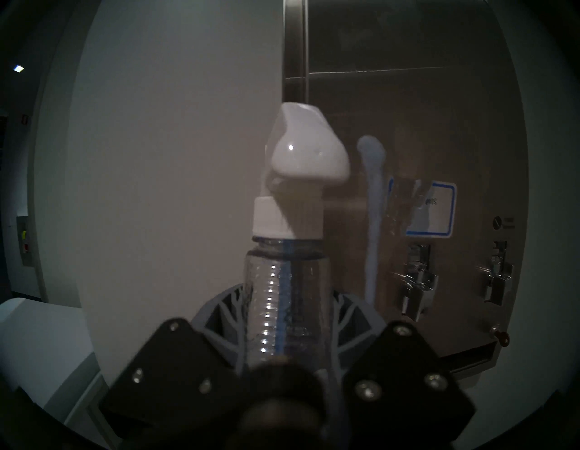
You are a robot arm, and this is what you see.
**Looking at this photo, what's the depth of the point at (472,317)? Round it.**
About 9in.

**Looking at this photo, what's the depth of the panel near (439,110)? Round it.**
About 8in.

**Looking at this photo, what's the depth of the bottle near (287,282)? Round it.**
About 3in.

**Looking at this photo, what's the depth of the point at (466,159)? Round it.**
About 8in.

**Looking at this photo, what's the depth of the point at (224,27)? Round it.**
About 9in.

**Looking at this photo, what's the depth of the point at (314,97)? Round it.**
About 8in.

